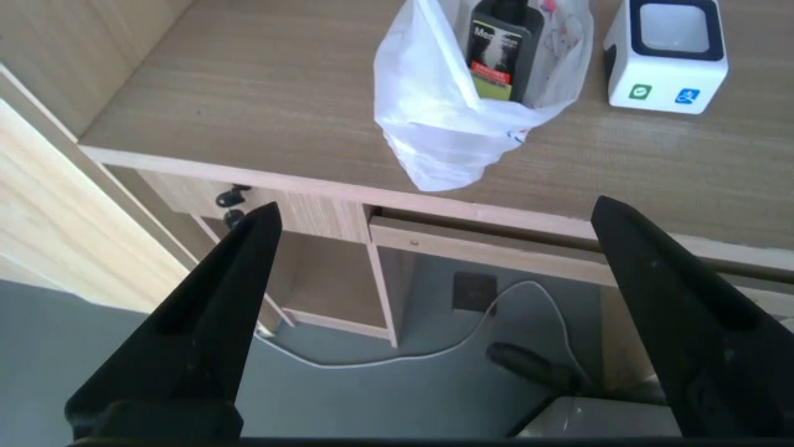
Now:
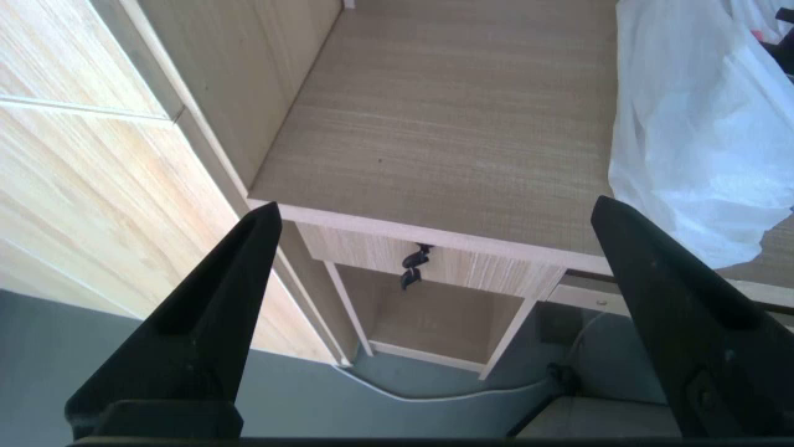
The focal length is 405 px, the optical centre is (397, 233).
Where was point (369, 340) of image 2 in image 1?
[282, 308]
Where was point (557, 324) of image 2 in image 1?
[473, 294]
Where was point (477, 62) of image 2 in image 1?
[312, 30]
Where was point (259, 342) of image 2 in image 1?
hidden
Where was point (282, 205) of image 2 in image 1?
[106, 150]
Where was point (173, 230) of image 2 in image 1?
[30, 179]
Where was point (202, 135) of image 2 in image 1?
[6, 80]
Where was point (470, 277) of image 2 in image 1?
[299, 222]
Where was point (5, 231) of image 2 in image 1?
out of view
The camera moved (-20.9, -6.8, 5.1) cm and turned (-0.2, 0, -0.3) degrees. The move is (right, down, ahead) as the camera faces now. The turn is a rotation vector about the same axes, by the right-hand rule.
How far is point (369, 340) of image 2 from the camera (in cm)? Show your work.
Match in image 1: (282, 308)
Lens distortion: small
Without the rotation = (282, 308) rotated by (0.2, 0, 0.3) degrees = (282, 306)
Disparity in x = 282 − 369 = -87 px
Pixels from centre = 282 − 397 = -115 px
Depth = (focal length × move right − pixels from centre × move ahead) ÷ disparity = (405 × (-20.9) − (-115) × 5.1) ÷ (-87) = (-8464.5 − (-586.5)) ÷ (-87) = -7878 ÷ (-87) = 90.6 cm
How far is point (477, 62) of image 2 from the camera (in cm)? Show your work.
Match in image 1: (312, 30)
Lens distortion: small
Without the rotation = (312, 30) rotated by (0.2, 0, 0.3) degrees = (313, 28)
Disparity in x = 313 − 477 = -164 px
Pixels from centre = 313 − 397 = -84 px
Depth = (focal length × move right − pixels from centre × move ahead) ÷ disparity = (405 × (-20.9) − (-84) × 5.1) ÷ (-164) = (-8464.5 − (-428.4)) ÷ (-164) = -8036.1 ÷ (-164) = 49.0 cm
